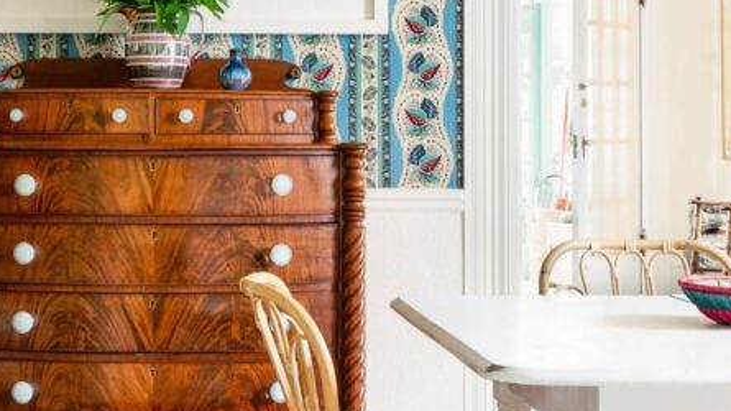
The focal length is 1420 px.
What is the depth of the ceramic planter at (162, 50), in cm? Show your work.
Edges: (151, 12), (151, 88)
Physical span ≈ 21.4 cm
Span in the image = 88 − 12 = 76 px
Distance from the camera = focal length × physical span / span in the image = 1420 × 21.4 / 76 = 399.8 cm
